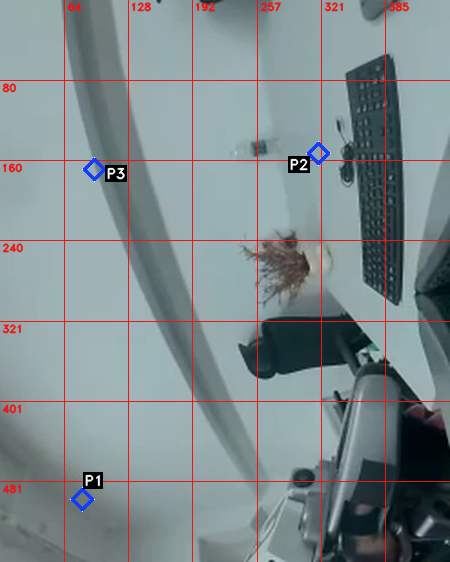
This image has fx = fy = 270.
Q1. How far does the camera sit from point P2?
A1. 0.706 metres

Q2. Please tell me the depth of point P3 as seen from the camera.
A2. 1.014 metres

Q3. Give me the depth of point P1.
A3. 1.928 metres

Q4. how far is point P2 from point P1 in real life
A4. 2.923 metres

